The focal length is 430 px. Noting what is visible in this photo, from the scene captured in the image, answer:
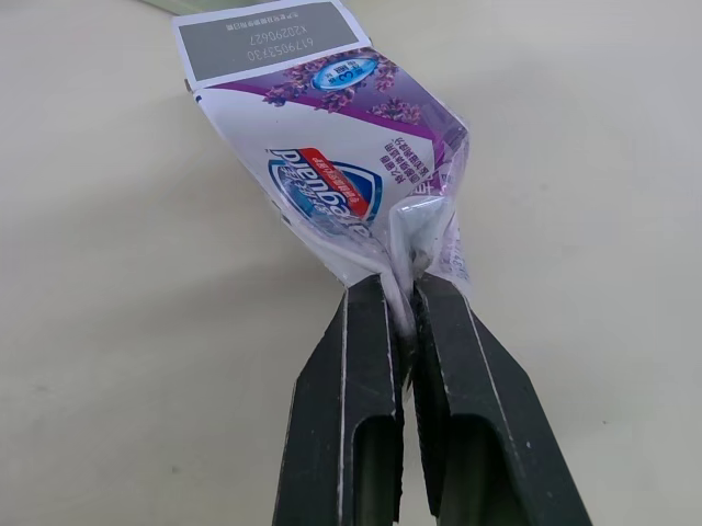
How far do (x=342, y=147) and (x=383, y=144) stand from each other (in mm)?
12

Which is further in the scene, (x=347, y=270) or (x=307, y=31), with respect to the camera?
(x=307, y=31)

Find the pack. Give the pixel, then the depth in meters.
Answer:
[329,164], 0.127 meters

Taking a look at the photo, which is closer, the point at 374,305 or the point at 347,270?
the point at 374,305

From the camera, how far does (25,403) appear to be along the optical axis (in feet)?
0.457

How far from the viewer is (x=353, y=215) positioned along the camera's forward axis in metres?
0.116

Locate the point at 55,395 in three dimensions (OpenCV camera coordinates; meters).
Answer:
(-0.097, 0.043, 0.139)

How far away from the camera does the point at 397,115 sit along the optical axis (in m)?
0.135

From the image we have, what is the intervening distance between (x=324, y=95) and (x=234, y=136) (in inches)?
1.27

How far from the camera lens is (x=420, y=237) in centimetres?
9.7

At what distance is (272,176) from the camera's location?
0.126m

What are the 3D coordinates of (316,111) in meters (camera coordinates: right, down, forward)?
(-0.011, -0.049, 0.136)

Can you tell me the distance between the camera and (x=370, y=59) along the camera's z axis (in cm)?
15.0

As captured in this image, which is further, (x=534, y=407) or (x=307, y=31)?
(x=307, y=31)

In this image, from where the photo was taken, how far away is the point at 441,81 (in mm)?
195

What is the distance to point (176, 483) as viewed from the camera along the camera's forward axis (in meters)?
0.118

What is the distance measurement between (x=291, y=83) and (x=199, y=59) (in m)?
0.036

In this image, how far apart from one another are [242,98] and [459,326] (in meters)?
0.108
